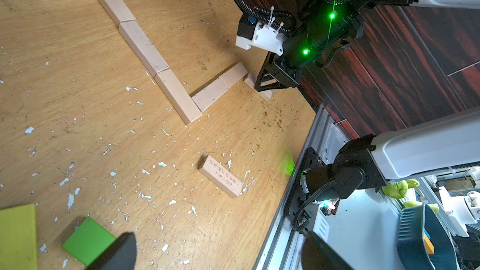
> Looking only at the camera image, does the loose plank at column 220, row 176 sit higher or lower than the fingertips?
Higher
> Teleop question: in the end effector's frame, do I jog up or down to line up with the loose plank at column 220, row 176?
Down
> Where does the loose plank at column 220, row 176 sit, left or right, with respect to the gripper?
Right
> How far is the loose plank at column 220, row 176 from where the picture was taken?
About 11.9 in
